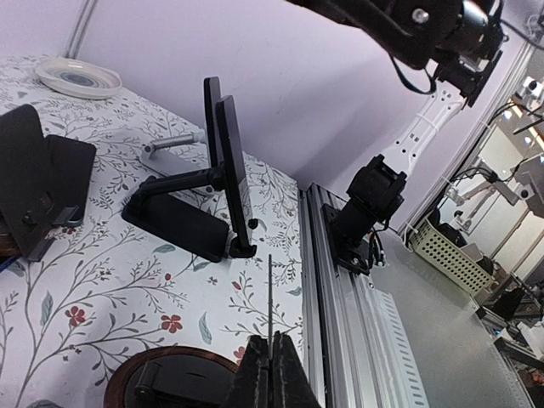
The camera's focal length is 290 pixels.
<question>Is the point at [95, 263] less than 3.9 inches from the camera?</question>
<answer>No.</answer>
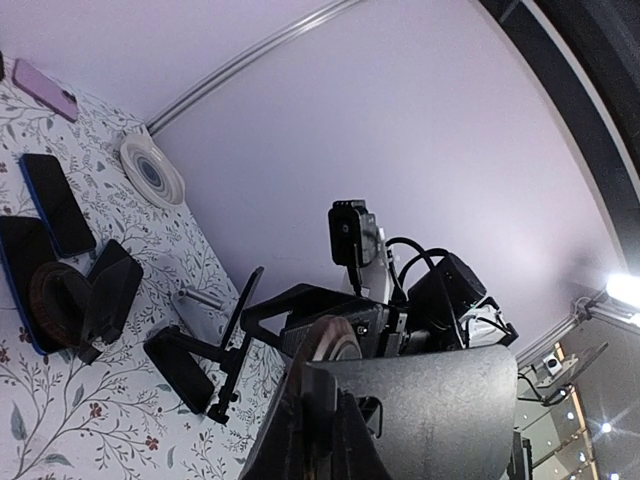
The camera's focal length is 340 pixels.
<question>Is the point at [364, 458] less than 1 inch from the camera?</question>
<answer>No.</answer>
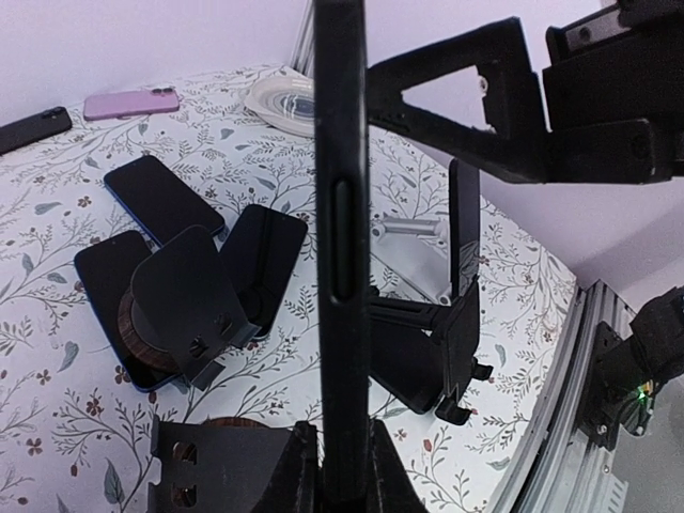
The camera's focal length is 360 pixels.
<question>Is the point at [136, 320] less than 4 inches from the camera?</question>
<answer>No.</answer>
